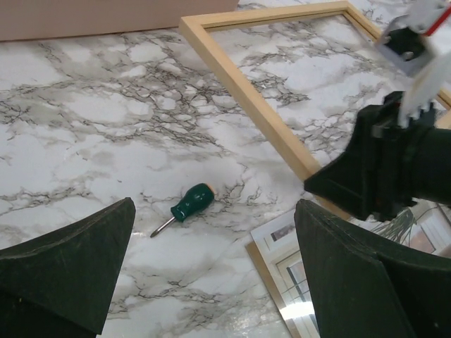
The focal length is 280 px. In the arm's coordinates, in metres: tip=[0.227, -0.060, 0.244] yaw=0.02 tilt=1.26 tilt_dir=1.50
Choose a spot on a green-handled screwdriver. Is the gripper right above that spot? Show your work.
Green-handled screwdriver: pixel (199, 196)
Going straight down, the gripper lands at: (175, 249)
Offset right in the picture: about 0.025 m
Offset up in the picture: about 0.063 m
Picture right, in the arm's axes = (cos(yaw), sin(yaw)) = (cos(0.02), sin(0.02)) = (1.000, 0.020)
Picture up, in the arm's axes = (-sin(yaw), cos(yaw)) = (-0.020, 1.000)
Move = offset right * picture right + offset up * picture up = 0.025 * (1.000, 0.020) + 0.063 * (-0.020, 1.000) = (0.024, 0.064) m
Target = tip + move = (0.227, -0.060) + (0.024, 0.064) = (0.251, 0.004) m
Distance to move = sqrt(0.024^2 + 0.064^2) = 0.068 m
Lined up (within 0.02 m)? 0.068 >= 0.02, so no
